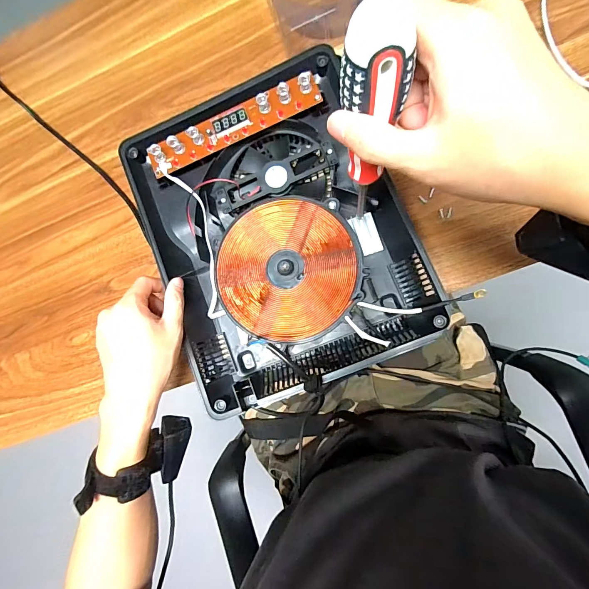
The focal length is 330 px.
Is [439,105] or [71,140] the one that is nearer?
[439,105]

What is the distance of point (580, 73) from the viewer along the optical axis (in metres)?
0.370

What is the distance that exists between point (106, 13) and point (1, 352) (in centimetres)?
52.4

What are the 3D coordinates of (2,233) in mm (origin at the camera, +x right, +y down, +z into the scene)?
(-430, -90, 481)

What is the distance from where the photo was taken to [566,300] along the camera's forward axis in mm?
693

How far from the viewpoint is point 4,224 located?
480mm

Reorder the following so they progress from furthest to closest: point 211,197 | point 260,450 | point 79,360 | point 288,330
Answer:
point 260,450, point 79,360, point 211,197, point 288,330

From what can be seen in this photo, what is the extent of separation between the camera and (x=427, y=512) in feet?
0.962

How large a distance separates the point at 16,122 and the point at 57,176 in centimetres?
11.6

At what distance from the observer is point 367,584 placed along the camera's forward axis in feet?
0.783

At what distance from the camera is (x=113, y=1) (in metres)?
0.485

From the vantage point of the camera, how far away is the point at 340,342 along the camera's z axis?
0.368 m

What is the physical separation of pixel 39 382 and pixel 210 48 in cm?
52.7

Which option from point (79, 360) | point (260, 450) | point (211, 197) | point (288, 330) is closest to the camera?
point (288, 330)

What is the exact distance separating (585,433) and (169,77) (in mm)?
730

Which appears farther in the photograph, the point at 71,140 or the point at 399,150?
the point at 71,140

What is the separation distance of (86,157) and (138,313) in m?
0.307

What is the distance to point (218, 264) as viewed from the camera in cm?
36.1

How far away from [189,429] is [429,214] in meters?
0.369

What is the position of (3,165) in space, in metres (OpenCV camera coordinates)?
(-0.439, -0.195, 0.493)

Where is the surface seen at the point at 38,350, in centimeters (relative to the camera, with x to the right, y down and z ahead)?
(-36.8, 8.0, 47.0)

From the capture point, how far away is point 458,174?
6.48 inches
